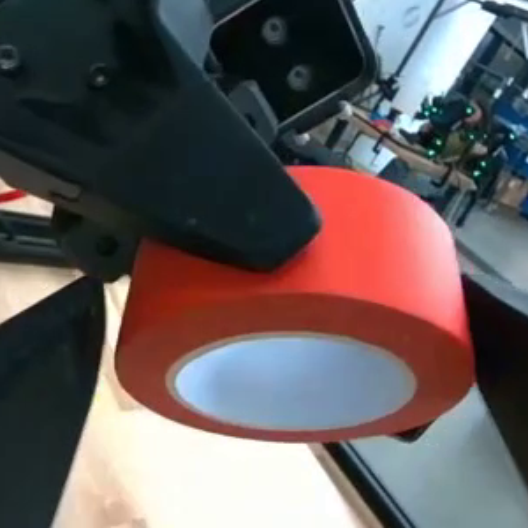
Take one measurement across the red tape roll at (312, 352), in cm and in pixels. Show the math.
Physical size ~ 5.5 cm
Edges: (127, 304), (463, 304)
Size in pixels = 463 - 127 = 336 px
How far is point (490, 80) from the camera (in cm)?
525.2
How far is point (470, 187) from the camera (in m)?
3.903
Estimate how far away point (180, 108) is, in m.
0.098
